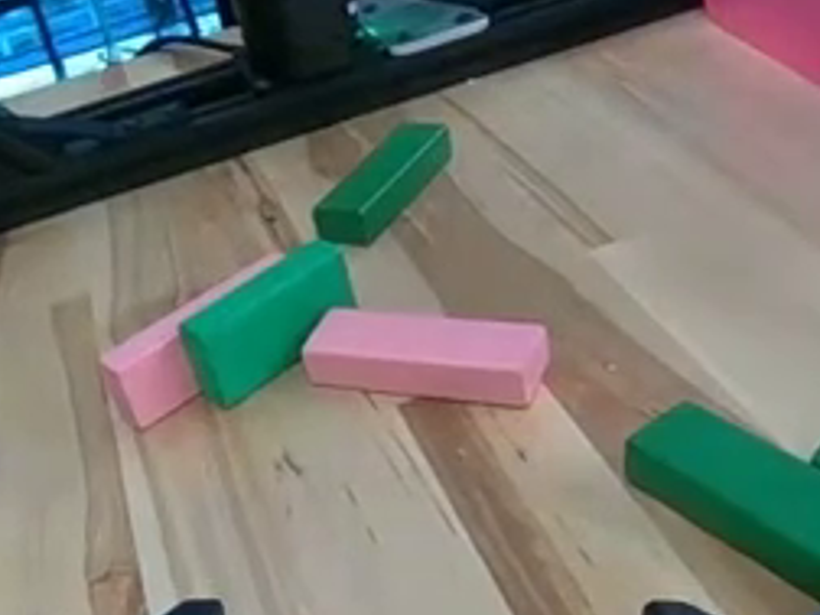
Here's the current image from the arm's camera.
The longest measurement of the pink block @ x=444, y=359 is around 76mm.
